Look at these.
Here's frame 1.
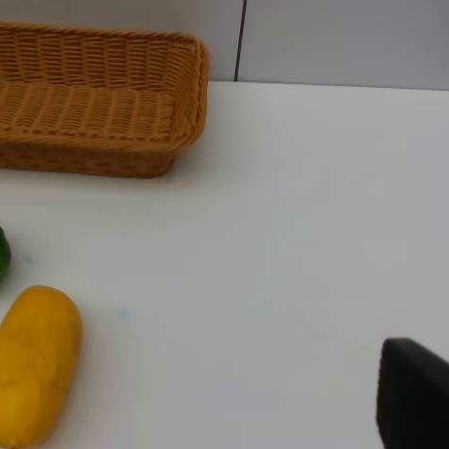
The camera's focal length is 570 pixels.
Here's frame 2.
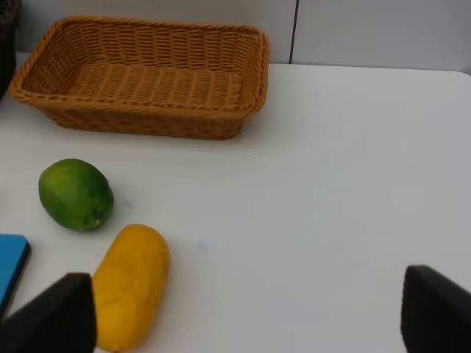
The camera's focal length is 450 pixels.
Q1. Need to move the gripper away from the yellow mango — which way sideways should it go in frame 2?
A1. Right.

